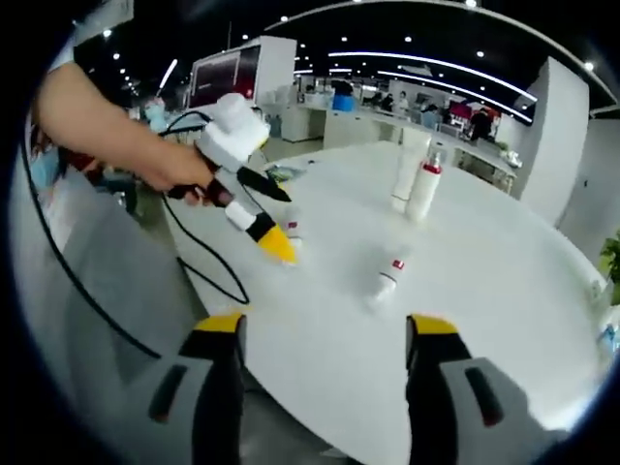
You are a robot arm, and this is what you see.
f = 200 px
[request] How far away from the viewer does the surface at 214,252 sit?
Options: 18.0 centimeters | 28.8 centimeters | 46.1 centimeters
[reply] 28.8 centimeters
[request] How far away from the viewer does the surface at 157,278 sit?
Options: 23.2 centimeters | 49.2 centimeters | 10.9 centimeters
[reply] 23.2 centimeters
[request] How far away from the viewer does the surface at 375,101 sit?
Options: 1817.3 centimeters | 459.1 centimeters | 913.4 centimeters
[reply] 459.1 centimeters
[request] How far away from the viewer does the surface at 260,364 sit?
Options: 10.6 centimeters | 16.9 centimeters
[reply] 16.9 centimeters
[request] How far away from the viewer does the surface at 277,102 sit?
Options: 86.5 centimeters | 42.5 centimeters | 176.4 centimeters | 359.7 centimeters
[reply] 359.7 centimeters
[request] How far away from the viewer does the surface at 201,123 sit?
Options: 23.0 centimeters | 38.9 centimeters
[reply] 38.9 centimeters
